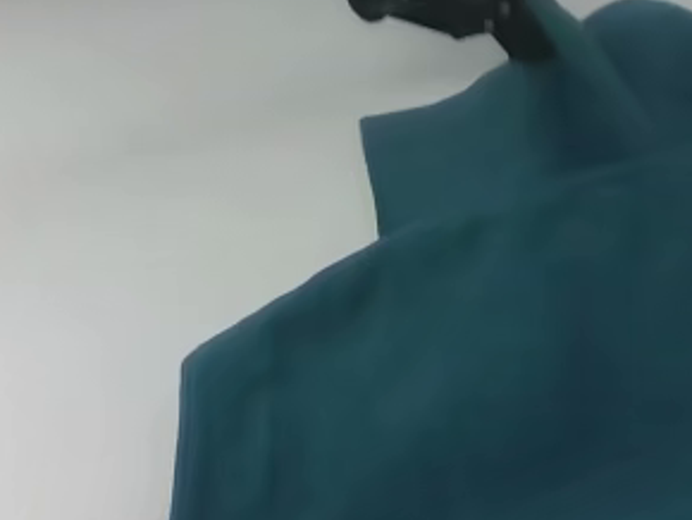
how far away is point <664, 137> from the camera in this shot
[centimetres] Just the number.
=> 50.7
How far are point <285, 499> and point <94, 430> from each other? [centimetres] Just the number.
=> 7.9
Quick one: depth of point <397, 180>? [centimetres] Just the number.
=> 52.8
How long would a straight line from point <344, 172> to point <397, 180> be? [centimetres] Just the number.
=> 2.4
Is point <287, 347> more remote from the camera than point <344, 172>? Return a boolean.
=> False
